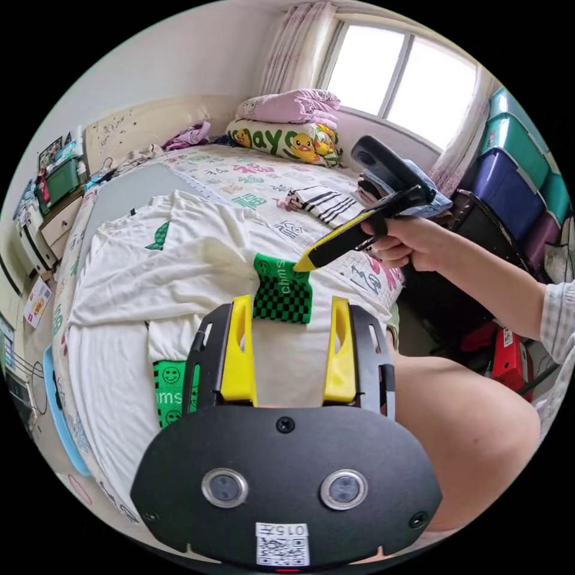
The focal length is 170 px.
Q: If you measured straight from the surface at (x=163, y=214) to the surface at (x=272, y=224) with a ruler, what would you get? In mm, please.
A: ~296 mm
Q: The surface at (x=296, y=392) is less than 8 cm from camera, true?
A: No
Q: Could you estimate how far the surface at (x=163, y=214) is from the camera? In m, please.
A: ~0.336 m
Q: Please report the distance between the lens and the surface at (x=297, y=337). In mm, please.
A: ~224 mm
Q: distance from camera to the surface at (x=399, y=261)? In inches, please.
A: ~6.7 in
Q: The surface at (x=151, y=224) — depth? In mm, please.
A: ~308 mm
